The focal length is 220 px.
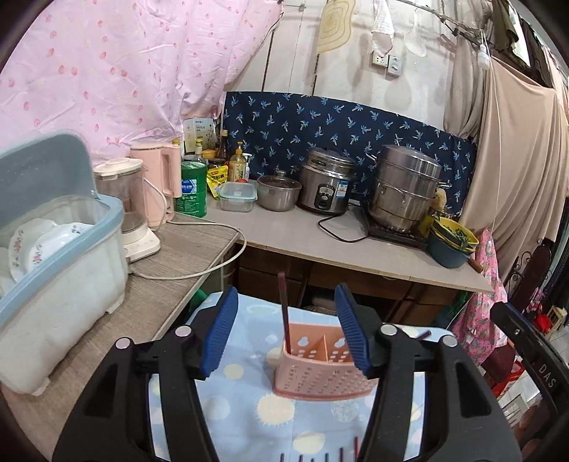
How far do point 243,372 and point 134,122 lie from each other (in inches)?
29.61

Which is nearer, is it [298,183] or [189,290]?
[189,290]

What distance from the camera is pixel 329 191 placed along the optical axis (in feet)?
2.849

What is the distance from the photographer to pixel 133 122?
1.675 ft

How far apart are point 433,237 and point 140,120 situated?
45.93 inches

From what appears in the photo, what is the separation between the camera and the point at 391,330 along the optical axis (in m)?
0.072

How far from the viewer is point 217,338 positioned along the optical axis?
0.269 ft

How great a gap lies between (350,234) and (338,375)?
63.2 centimetres

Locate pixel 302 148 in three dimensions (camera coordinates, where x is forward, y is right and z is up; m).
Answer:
(1.093, 0.092, 0.430)

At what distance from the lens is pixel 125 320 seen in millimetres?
294

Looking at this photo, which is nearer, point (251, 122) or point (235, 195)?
point (235, 195)

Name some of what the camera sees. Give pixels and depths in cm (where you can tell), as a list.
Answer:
- blue-lidded dish box (53, 255)
- rice cooker (325, 188): 86.5 cm
- wooden side table (171, 270): 44.3 cm
- pink perforated utensil holder (320, 370): 24.4 cm
- blue dotted cloth (249, 409): 26.5 cm
- grey counter (302, 234): 75.7 cm

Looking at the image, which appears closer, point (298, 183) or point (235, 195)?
point (235, 195)

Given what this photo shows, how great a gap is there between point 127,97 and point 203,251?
0.529m

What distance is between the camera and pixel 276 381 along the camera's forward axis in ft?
0.951

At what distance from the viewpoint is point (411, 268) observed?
2.187 feet

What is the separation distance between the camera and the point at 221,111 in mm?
1064

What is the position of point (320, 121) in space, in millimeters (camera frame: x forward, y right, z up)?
(1000, 180, 552)
